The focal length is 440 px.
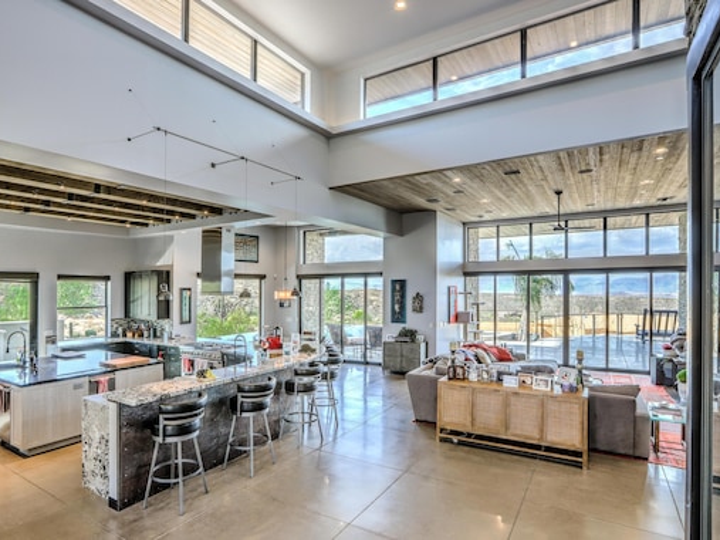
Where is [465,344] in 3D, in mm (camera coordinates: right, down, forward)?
(2155, 1549, 9351)

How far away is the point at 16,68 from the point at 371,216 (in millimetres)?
6761

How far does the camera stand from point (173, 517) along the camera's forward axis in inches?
152

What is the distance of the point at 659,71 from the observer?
5510mm

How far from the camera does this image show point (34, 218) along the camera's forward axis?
7901 mm

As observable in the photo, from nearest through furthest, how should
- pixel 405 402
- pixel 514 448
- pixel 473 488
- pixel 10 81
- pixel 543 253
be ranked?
pixel 10 81 → pixel 473 488 → pixel 514 448 → pixel 405 402 → pixel 543 253

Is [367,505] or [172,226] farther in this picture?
[172,226]

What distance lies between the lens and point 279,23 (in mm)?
6457

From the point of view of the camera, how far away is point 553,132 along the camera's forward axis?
6073 mm

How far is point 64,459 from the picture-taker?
16.6 feet

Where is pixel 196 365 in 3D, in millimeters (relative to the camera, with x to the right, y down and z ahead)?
(-2687, 1569, 7052)

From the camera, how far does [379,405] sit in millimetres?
7707

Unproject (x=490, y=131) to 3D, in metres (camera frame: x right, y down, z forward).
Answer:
(1.85, -1.98, 6.46)

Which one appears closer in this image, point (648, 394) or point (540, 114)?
point (540, 114)

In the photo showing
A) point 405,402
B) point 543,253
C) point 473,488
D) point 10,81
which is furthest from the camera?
point 543,253

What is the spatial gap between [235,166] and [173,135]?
991 mm

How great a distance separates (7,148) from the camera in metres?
3.72

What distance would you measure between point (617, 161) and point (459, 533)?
18.3 ft

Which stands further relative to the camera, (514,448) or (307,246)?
(307,246)

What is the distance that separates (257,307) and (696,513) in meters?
11.8

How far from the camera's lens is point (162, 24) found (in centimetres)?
512

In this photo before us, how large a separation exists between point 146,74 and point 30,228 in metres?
5.44

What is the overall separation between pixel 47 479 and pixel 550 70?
798cm
